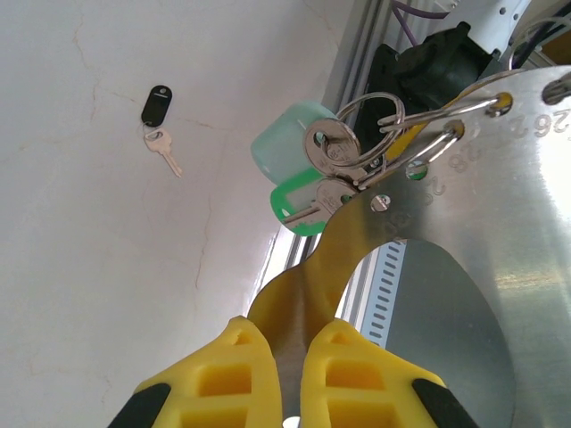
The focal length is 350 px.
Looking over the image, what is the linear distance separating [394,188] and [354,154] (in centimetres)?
1.9

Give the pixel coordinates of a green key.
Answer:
(294, 203)

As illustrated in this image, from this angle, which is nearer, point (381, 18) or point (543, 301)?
point (543, 301)

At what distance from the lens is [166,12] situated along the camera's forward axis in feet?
1.263

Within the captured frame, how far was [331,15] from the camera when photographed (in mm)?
485

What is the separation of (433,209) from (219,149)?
0.314 m

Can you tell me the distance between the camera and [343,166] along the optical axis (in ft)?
0.368

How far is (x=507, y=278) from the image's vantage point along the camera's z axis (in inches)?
3.69

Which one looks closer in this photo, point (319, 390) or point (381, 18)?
point (319, 390)

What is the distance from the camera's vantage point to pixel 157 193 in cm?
34.7

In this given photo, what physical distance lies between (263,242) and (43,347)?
0.707ft

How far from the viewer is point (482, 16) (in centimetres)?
34.8

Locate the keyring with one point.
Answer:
(508, 232)

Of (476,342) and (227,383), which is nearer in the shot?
(227,383)

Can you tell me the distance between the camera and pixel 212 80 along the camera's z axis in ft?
1.290

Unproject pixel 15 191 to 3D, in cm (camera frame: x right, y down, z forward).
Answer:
(-23.2, -1.9, 29.8)

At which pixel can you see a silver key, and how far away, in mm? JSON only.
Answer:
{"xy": [332, 147], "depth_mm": 113}

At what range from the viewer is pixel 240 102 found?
0.402 m

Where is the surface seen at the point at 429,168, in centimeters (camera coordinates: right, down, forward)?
(3.9, -1.2, 9.6)

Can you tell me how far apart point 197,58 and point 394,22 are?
0.329 m

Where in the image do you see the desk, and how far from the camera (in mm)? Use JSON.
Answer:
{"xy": [90, 268], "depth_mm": 311}

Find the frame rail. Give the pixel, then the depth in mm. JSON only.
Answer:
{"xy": [357, 45], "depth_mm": 497}
